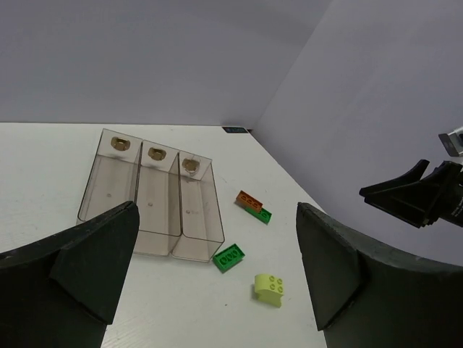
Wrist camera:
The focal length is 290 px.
Prompt: Which lateral direction should the end effector move to get clear of the pale yellow-green lego at pixel <268, 286>?
Response: left

Prompt: To close up the space between the gripper and the bright green lego at pixel <232, 255>, which way should the gripper move sideways?
Response: right

